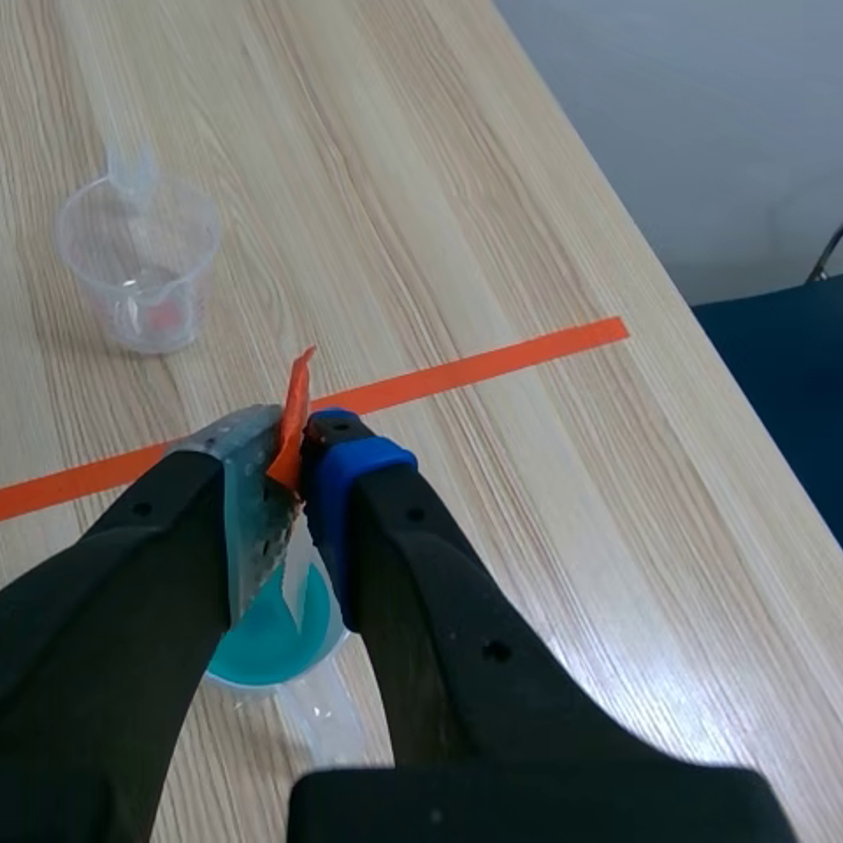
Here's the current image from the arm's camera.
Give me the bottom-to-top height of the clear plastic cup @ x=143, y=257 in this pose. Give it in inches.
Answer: 3.5
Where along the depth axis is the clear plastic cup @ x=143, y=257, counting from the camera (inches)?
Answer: 19.3
